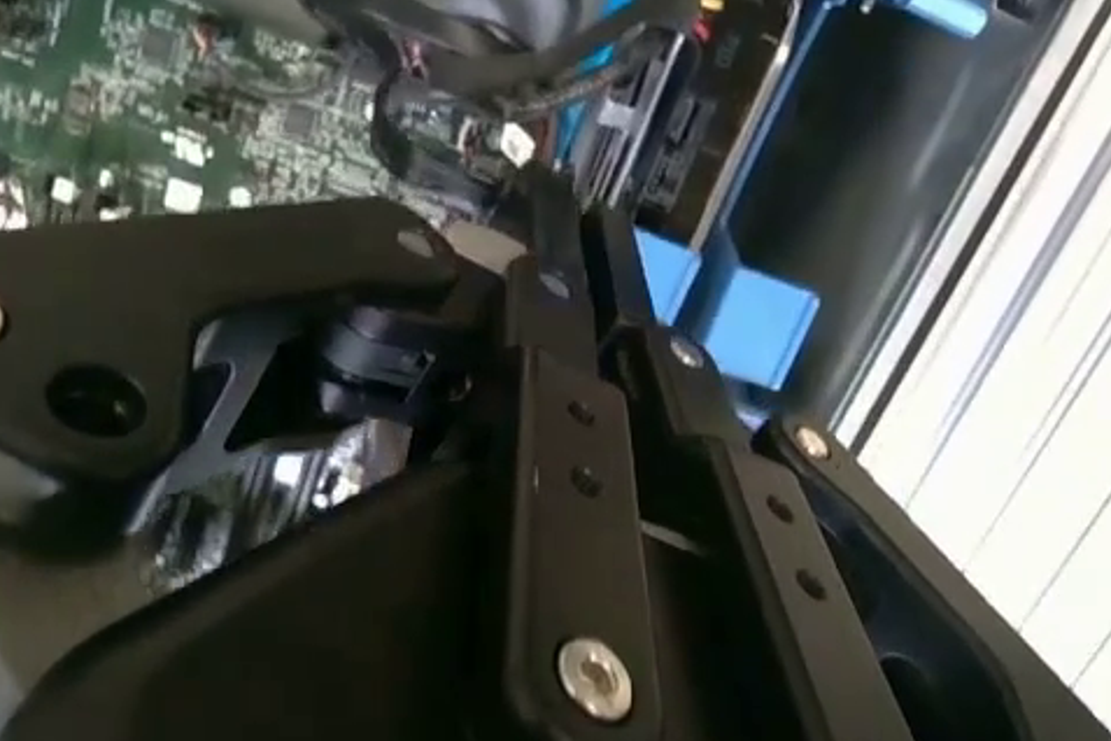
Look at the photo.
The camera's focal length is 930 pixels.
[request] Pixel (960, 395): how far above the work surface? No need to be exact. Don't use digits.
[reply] Zero inches.
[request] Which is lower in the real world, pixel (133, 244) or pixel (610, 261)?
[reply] Pixel (610, 261).
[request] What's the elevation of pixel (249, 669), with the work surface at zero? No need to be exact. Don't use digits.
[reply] Twelve inches.
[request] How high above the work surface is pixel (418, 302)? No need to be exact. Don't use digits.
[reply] Ten inches.
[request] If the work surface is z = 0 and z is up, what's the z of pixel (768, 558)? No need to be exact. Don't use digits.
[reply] Eleven inches.
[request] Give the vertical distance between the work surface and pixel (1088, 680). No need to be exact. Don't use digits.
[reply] Zero inches.
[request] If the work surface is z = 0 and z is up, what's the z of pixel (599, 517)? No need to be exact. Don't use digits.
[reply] Eleven inches.
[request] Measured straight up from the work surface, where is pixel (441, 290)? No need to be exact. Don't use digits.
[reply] Ten inches.
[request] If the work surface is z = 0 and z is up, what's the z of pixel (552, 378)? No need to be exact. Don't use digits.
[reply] Eleven inches.
